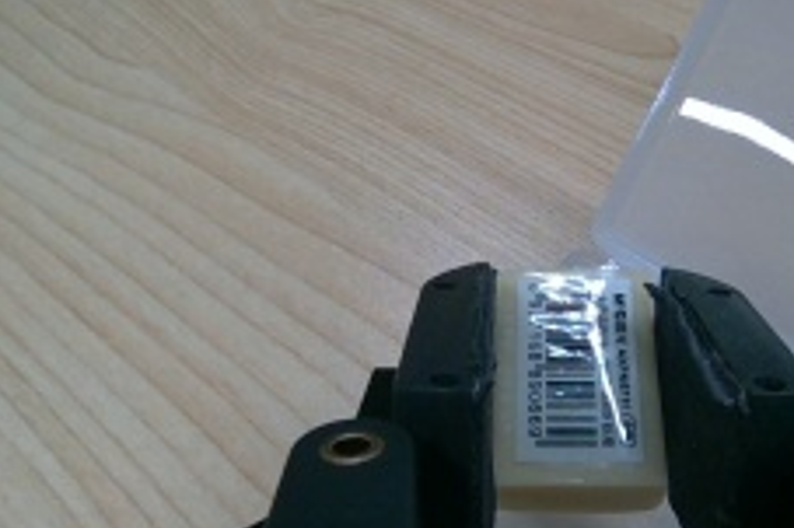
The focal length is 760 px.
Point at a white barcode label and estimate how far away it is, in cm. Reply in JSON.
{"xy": [578, 365], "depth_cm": 9.9}
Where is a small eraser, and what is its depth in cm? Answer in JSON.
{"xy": [578, 414], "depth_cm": 9.5}
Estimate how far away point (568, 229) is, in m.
0.169
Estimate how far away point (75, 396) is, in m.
0.147
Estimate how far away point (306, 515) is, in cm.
6.4
